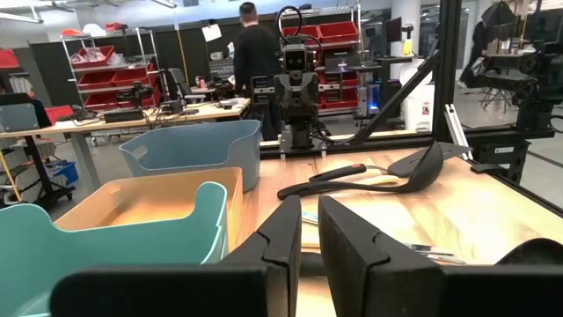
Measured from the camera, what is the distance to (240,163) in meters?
0.551

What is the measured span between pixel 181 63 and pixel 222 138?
194.10 inches

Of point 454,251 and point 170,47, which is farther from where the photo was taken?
point 170,47

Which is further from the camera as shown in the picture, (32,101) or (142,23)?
(142,23)

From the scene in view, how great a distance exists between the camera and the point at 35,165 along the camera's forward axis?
2585 millimetres

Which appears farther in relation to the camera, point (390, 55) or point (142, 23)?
point (142, 23)

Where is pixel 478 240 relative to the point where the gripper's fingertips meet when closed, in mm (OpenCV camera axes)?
(251, 88, 268)

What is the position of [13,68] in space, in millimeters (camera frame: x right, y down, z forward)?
(-2278, -782, 2381)

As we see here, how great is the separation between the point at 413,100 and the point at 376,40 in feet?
4.726

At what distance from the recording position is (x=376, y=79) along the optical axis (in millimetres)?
4275

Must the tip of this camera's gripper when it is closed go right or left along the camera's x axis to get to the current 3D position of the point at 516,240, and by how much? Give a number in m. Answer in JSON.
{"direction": "right", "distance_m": 0.296}

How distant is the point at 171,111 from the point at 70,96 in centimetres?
388.0

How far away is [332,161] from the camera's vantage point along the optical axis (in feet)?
2.336

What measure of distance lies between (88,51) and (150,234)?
562.4 centimetres

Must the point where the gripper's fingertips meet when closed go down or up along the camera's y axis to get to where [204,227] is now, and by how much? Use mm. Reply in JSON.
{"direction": "down", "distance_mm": 58}

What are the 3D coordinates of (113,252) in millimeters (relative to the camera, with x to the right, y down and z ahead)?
(-213, 114, 353)

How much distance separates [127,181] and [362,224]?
564 millimetres

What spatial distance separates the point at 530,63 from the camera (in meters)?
0.681

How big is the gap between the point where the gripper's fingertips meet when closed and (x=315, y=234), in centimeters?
33.1

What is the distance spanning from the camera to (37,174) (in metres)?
2.605

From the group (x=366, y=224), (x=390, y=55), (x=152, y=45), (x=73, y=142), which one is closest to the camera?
(x=366, y=224)

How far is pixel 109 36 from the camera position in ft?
15.479

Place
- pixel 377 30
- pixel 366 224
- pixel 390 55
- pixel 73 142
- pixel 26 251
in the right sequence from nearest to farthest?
pixel 366 224 < pixel 26 251 < pixel 73 142 < pixel 390 55 < pixel 377 30

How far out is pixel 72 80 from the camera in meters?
4.776

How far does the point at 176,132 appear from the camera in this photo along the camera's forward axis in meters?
0.699

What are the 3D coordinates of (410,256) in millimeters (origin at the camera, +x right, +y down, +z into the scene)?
(27, 20, 61)

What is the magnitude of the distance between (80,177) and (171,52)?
107.91 inches
